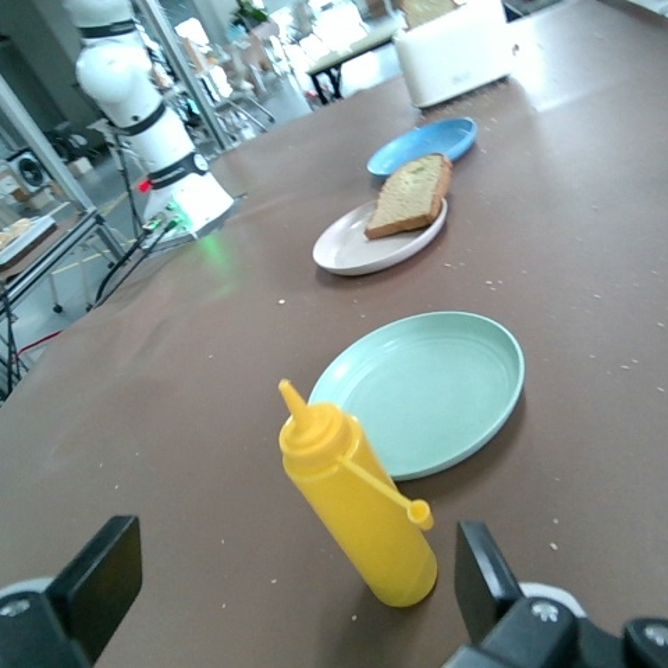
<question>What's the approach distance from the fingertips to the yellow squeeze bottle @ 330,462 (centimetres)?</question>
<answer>That'd be 10.8 centimetres.</answer>
